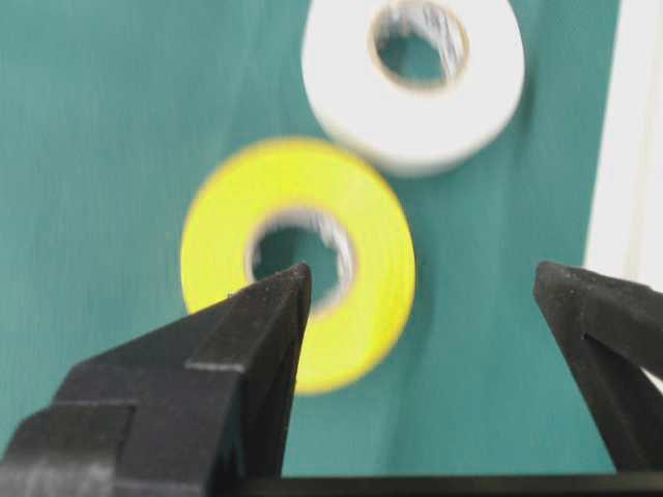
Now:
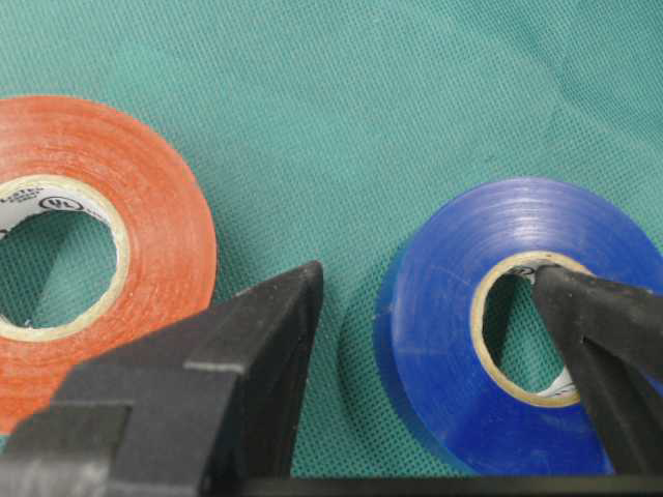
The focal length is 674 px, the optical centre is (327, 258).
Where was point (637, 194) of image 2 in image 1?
out of view
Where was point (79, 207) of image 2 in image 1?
out of view
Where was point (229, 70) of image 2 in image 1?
out of view
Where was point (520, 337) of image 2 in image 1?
out of view
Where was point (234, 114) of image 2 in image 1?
out of view
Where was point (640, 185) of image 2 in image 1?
out of view
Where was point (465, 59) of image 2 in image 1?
out of view
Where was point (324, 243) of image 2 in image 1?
out of view
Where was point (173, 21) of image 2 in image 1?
out of view
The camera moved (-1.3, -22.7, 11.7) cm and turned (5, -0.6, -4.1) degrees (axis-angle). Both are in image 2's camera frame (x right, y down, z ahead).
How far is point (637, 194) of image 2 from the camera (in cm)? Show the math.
Match in image 1: out of view, so can't triangulate
Estimated depth ≈ 19.4 cm
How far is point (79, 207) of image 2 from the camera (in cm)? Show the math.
Match in image 1: out of view, so can't triangulate
Estimated depth ≈ 16.3 cm
